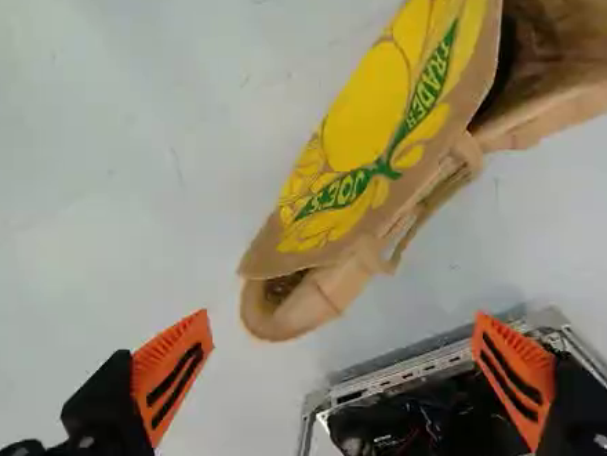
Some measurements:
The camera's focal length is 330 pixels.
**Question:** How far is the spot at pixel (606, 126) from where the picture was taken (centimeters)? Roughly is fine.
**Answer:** 51 cm

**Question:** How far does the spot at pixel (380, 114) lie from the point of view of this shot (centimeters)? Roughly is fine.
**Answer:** 42 cm

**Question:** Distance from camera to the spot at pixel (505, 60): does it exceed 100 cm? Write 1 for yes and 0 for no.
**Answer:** 0

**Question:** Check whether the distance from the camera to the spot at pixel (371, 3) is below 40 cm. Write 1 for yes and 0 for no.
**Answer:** 0

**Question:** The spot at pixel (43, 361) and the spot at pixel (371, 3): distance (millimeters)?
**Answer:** 1059 mm

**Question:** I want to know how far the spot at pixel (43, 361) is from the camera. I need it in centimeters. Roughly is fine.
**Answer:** 86 cm

